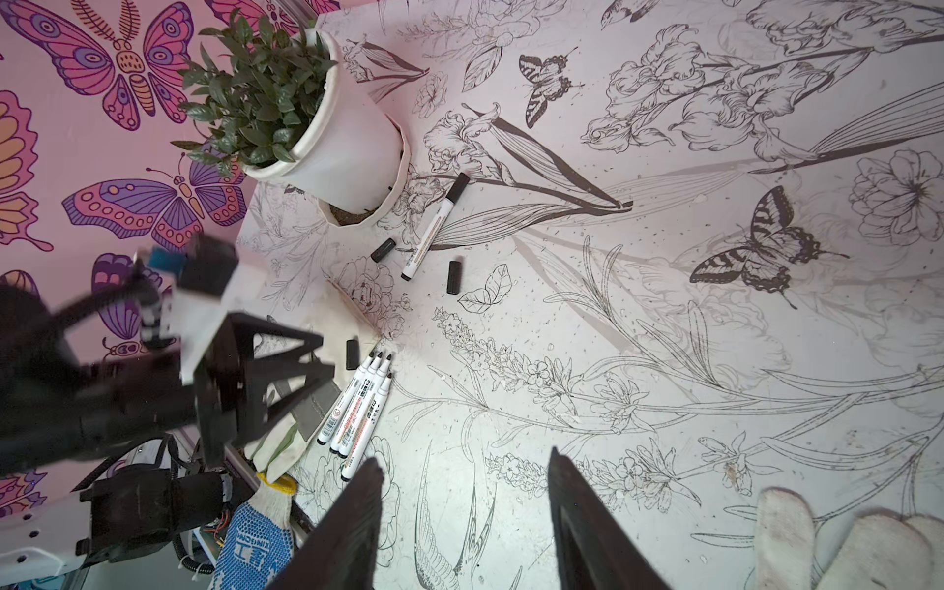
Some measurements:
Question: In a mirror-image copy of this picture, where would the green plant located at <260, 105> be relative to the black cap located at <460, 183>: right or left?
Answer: Right.

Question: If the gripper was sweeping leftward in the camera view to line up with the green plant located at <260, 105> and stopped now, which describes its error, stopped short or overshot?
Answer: Stopped short.

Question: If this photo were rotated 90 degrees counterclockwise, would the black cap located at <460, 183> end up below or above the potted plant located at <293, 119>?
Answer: Above.

